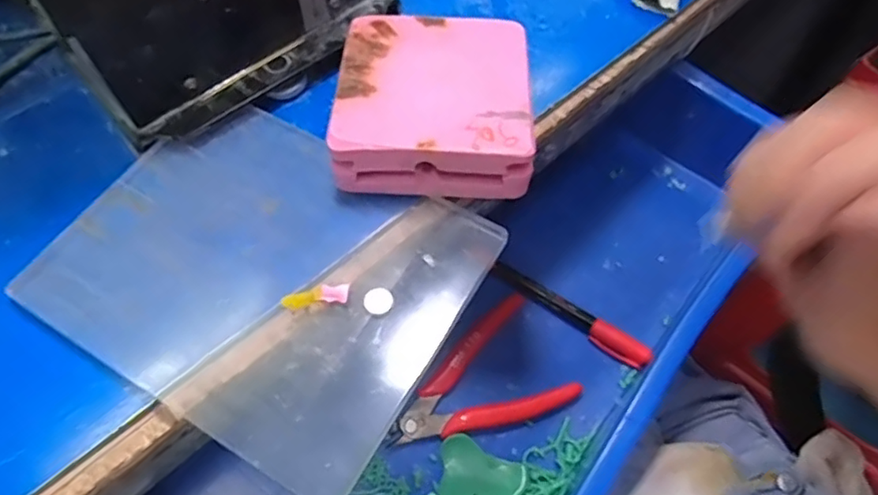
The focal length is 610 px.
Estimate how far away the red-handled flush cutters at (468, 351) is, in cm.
38.5
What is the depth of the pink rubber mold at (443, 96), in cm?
28.7
